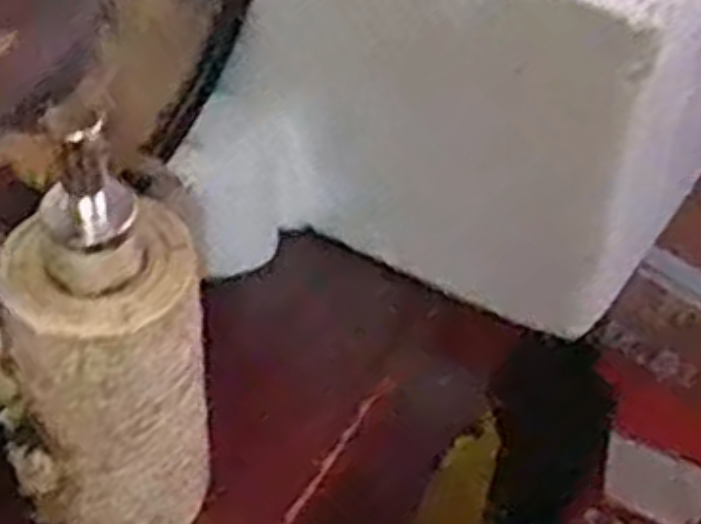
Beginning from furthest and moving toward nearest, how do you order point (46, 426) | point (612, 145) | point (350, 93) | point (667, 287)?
point (667, 287) > point (350, 93) > point (612, 145) > point (46, 426)

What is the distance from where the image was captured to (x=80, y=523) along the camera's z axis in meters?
0.449

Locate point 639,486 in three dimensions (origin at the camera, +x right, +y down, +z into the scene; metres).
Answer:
(0.241, 0.189, 1.052)

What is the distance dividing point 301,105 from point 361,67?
41 millimetres

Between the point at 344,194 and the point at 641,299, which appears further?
the point at 641,299

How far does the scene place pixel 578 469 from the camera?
1068mm

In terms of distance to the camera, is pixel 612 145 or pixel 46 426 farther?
pixel 612 145

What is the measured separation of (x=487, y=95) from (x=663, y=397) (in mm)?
595

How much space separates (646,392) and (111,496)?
66.4 centimetres

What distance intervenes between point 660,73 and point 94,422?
241 mm

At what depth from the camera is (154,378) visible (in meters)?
0.399

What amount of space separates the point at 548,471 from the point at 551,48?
2.288ft

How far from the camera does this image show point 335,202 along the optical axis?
0.559 meters

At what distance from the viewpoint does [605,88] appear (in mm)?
447

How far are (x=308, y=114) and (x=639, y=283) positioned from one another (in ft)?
1.670

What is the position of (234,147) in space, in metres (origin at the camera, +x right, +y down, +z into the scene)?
(-0.055, -0.055, 0.560)

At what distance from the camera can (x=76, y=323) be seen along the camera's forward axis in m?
0.372

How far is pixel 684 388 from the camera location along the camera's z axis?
3.314 feet

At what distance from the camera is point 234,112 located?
21.62 inches

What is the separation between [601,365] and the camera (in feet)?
3.319

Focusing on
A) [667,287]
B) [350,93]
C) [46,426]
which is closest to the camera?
[46,426]

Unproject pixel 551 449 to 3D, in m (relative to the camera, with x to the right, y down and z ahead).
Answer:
(0.172, 0.161, 1.067)

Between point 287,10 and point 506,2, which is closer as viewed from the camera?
point 506,2
